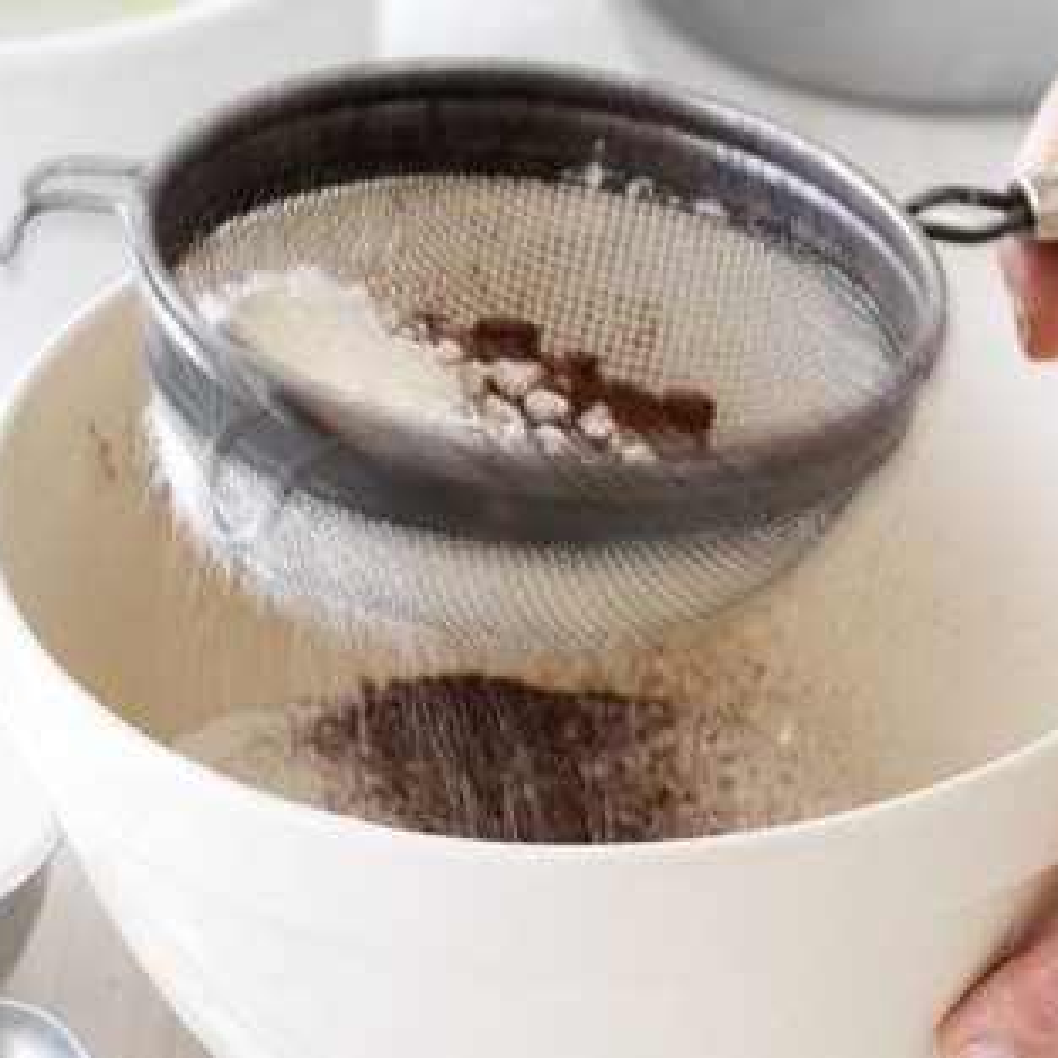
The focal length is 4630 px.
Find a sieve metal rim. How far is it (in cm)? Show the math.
Position in the image: (485, 468)
Endpoints: (147, 285), (938, 353)
Size in the image = √((938 − 147)² + (353 − 285)²) = 794 px
Actual size ≈ 15.0 cm
Depth = focal length × actual size ÷ size in the image = 4630 × 15.0 ÷ 794 = 87.5 cm
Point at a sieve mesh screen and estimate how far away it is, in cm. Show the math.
Position in the image: (589, 289)
Endpoints: (218, 228), (894, 349)
Size in the image = √((894 − 218)² + (349 − 228)²) = 687 px
Actual size ≈ 14.4 cm
Depth = focal length × actual size ÷ size in the image = 4630 × 14.4 ÷ 687 = 97.0 cm
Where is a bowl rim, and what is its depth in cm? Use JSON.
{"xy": [549, 856], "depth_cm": 81.2}
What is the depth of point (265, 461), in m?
0.876
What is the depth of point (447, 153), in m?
0.961
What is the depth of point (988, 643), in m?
1.007
